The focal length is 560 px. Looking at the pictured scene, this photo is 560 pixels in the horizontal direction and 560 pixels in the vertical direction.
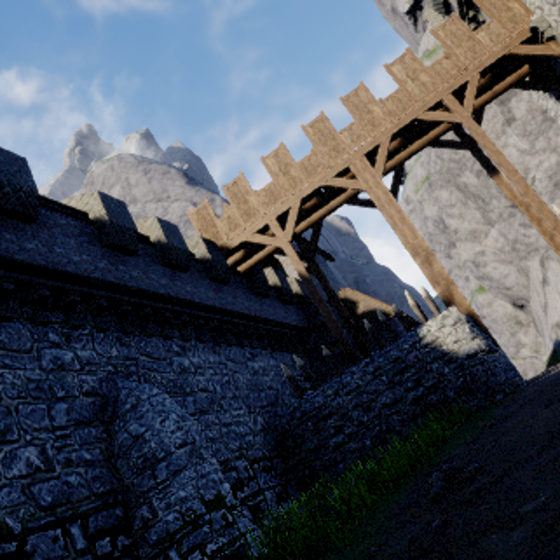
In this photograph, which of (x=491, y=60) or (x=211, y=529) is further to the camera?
(x=491, y=60)

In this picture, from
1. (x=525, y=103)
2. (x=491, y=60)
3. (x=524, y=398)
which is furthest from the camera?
(x=525, y=103)

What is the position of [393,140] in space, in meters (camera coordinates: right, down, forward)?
(4.48, -5.61, 21.77)

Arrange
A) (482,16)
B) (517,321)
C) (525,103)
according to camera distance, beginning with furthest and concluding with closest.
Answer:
(517,321) > (525,103) > (482,16)

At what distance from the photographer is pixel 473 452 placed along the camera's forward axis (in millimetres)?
11091

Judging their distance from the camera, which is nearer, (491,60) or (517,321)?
(491,60)

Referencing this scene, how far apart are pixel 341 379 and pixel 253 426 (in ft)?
10.9

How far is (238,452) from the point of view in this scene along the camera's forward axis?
16936 millimetres

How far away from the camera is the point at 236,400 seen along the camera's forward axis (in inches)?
738

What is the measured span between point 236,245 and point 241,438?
788 cm

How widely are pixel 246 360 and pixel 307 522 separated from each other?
9.31m

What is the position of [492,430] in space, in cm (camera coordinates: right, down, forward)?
(436, 301, 1199)

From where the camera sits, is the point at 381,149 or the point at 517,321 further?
the point at 517,321

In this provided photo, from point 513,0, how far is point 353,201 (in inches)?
375

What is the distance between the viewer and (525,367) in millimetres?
60037

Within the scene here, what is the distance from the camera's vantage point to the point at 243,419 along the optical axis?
60.4 feet

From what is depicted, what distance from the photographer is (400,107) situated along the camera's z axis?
20580 mm

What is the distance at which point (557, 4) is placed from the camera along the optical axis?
56.4ft

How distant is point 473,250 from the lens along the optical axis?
58885 mm

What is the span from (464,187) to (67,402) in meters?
50.8

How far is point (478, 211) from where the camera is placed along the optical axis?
5572 centimetres

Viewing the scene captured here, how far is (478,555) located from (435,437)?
755 centimetres

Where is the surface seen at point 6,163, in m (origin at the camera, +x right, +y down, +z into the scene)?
(-6.50, -2.82, 12.85)
